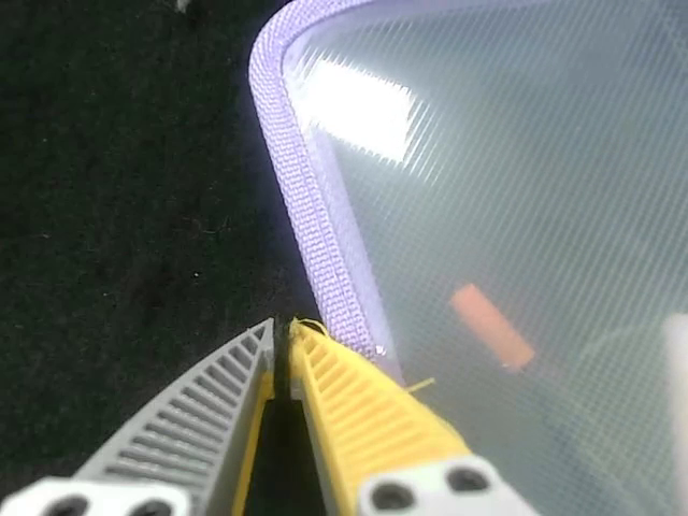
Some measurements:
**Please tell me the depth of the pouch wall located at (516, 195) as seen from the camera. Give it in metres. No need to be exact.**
I'd say 0.15 m.

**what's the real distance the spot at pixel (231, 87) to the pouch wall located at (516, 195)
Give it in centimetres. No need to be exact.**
It comes to 10 cm.

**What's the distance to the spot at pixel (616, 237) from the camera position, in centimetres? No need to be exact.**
The camera is 15 cm from the spot at pixel (616, 237).

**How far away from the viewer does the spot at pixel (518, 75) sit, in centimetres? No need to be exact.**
I'd say 16 cm.

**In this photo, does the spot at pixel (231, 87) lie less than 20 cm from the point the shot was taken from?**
Yes

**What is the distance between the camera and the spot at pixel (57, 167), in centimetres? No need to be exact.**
Approximately 15 cm.

